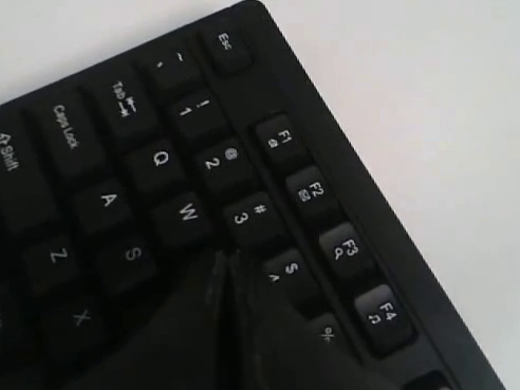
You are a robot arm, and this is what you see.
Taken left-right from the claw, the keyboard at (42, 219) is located 2in to the left.
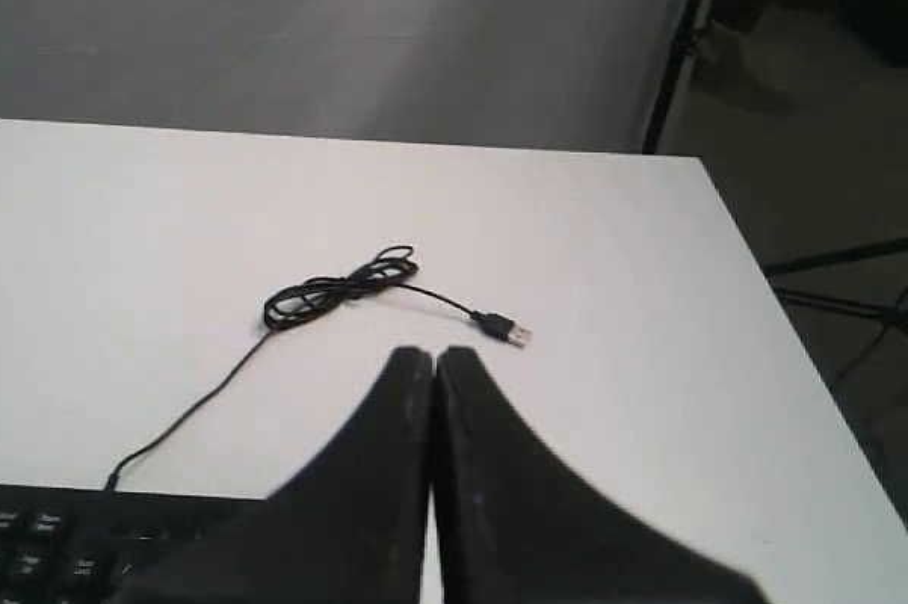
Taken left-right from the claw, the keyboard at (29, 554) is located 7in to the left.
